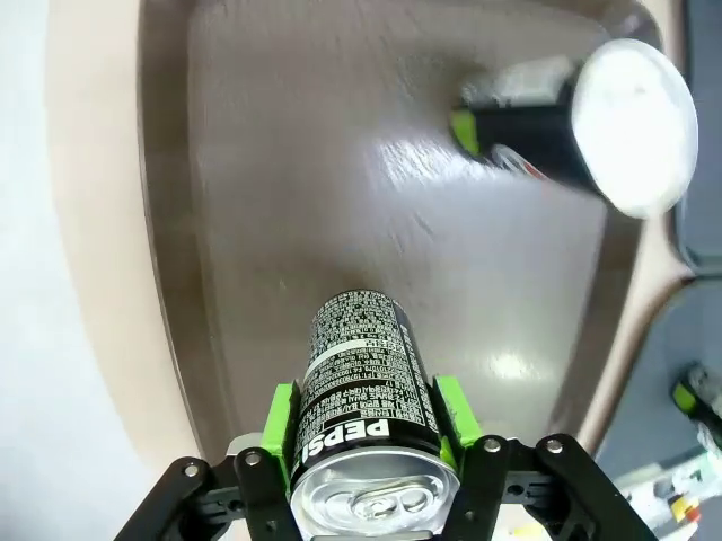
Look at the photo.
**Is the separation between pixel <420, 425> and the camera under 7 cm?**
Nope

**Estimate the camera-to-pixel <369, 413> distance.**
About 10.5 cm

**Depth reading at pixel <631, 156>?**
About 9.6 cm

